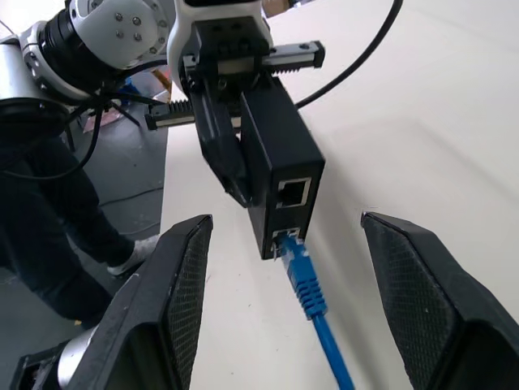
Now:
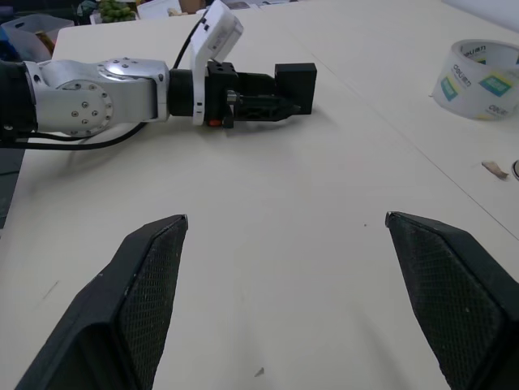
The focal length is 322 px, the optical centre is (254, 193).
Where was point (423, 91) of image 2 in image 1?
out of view
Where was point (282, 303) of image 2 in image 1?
hidden
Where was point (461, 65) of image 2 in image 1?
out of view
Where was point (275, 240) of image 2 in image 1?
[427, 217]
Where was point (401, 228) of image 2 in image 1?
on the gripper
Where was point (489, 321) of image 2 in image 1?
on the gripper
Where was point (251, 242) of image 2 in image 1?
hidden
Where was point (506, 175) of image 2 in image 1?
out of view
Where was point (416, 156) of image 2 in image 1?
out of view
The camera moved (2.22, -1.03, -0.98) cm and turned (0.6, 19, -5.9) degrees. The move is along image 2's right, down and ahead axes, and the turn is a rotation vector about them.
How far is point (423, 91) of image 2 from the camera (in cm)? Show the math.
In image 1: out of view, so can't triangulate
Depth ≈ 41.9 cm
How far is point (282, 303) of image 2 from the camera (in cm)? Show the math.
In image 1: hidden, so can't triangulate
Depth ≈ 21.5 cm
